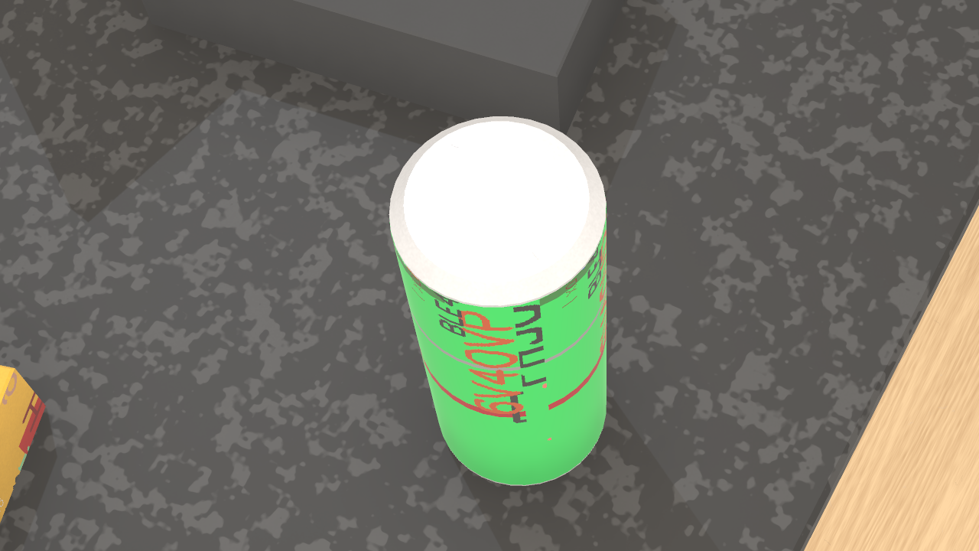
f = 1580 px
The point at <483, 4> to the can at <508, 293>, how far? 6.9 inches.
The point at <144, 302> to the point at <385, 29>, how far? 4.8 inches.
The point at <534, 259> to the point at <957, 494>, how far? 37.0 inches.
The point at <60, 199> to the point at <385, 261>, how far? 4.6 inches.
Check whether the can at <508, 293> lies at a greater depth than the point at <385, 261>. Nope.
